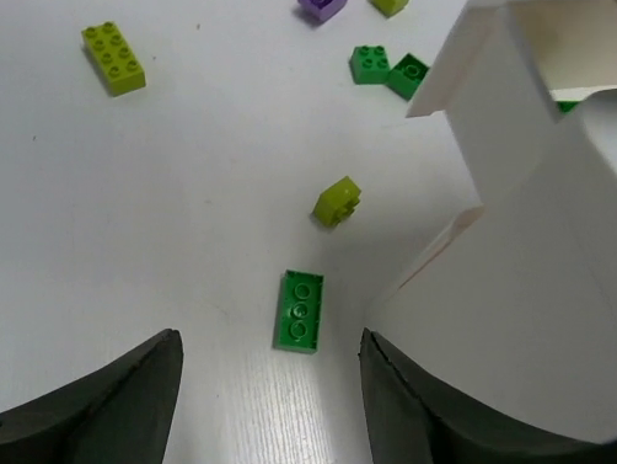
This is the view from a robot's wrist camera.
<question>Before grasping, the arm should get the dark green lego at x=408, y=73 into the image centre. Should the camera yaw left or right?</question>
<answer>Right.</answer>
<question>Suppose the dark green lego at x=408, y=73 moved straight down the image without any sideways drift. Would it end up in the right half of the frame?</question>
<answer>Yes.</answer>
